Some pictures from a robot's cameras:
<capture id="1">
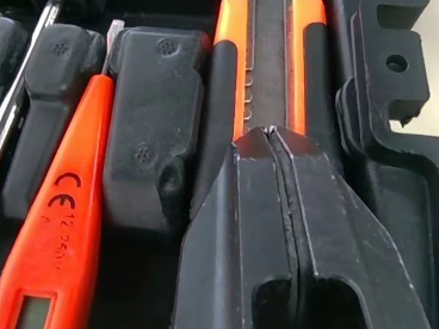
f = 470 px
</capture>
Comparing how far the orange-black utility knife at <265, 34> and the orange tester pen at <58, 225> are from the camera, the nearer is the orange tester pen.
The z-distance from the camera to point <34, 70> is 106 mm.
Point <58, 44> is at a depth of 108 mm.
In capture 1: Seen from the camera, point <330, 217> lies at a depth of 66 mm.
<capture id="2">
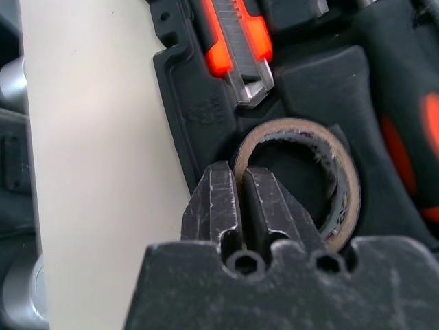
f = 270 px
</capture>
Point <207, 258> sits 53 mm from the camera.
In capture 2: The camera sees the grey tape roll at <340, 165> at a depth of 97 mm.
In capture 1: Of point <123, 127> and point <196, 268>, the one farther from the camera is point <123, 127>.
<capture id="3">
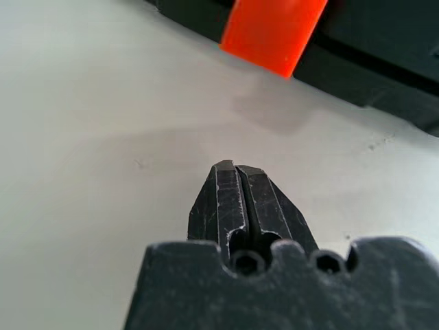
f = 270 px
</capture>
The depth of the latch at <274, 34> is 87 mm.
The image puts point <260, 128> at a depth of 126 mm.
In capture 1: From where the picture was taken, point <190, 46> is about 107 mm away.
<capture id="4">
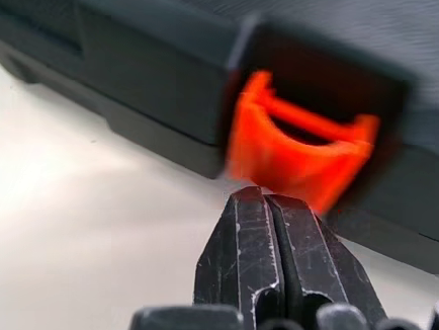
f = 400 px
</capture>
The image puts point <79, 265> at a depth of 119 mm.
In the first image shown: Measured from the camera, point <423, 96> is 92 mm away.
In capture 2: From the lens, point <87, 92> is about 155 mm away.
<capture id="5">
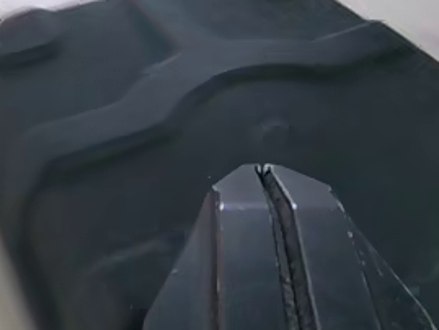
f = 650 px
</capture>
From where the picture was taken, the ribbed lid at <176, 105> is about 194 mm away.
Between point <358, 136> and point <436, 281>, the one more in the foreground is point <436, 281>.
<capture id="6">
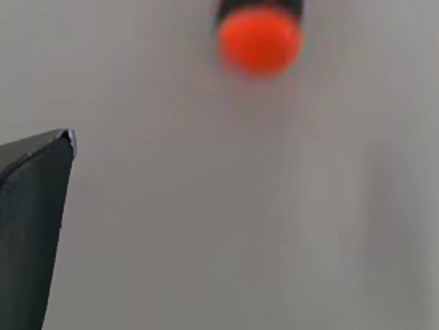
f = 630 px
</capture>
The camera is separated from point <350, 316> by 154 mm.
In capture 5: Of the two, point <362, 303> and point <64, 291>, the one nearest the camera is point <362, 303>.
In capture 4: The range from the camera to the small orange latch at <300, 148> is 80 mm.
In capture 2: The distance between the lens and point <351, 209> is 92 mm.
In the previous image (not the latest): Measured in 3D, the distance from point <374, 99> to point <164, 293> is 150 mm.
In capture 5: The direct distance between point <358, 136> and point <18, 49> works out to 114 mm.
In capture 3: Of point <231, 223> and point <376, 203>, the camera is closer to point <231, 223>.
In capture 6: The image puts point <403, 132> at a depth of 177 mm.
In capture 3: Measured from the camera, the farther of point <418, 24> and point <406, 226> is point <406, 226>.
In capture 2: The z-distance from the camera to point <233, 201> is 71 mm.
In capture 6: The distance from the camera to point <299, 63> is 179 mm.
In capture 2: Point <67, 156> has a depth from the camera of 148 mm.
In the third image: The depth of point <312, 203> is 115 mm.
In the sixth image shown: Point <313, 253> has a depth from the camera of 159 mm.
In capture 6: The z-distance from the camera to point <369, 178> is 169 mm.
